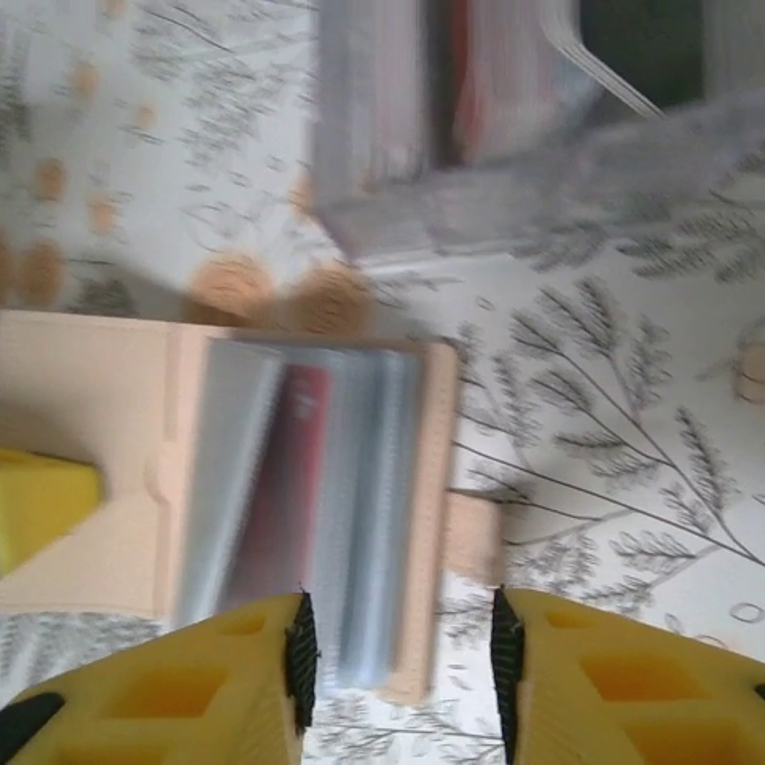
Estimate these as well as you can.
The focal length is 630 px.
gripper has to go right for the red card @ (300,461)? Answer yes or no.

no

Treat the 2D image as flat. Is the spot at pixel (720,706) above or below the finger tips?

below

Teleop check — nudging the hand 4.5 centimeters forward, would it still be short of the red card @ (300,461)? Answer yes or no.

yes

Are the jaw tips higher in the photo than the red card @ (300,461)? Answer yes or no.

no

